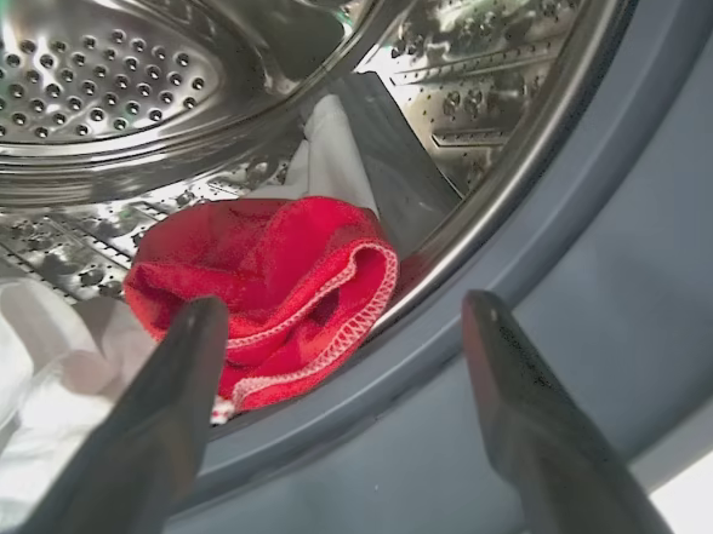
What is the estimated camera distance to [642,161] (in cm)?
14.9

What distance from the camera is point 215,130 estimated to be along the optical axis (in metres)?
0.420

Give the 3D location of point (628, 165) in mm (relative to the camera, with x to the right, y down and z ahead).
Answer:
(71, -27, 152)

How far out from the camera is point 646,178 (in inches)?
5.84

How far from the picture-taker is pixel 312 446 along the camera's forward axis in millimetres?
184

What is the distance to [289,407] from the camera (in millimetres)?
189

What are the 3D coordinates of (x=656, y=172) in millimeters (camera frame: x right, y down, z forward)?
(76, -24, 146)

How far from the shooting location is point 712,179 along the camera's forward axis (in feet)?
0.439

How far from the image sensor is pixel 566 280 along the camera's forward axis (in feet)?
0.537

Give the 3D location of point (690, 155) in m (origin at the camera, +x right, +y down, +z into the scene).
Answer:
(0.080, -0.027, 0.139)

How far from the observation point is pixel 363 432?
0.180m

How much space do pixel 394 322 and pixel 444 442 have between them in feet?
0.135

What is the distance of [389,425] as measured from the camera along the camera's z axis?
0.586ft
